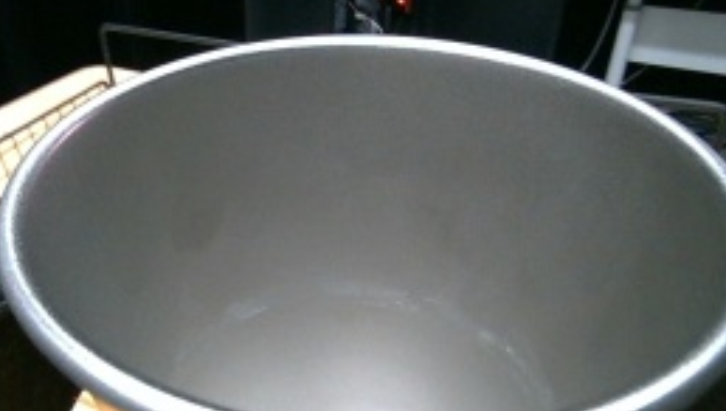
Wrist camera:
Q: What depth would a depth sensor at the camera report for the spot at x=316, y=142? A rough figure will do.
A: ~11 centimeters.
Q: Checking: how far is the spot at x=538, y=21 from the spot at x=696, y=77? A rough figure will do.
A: ~63 centimeters.
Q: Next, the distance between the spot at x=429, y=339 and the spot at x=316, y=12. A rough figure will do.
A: ~161 centimeters.
